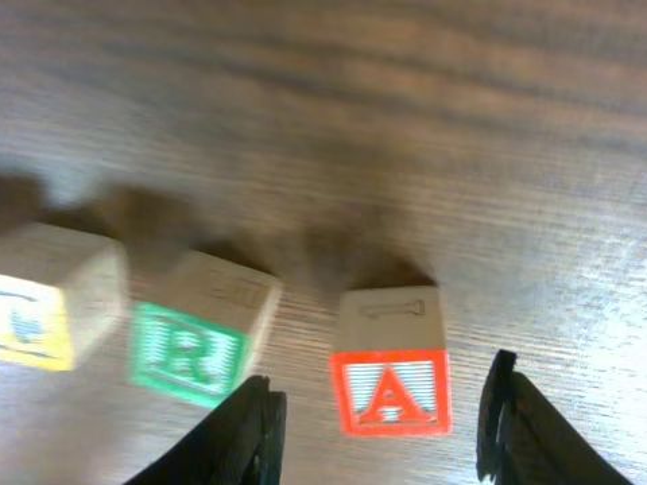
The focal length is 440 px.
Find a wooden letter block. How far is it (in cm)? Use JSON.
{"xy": [204, 318], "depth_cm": 11.2}
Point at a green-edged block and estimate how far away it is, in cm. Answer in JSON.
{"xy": [189, 350], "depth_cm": 11.5}
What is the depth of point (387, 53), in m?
0.107
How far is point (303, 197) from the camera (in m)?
0.126
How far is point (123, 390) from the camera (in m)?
0.168
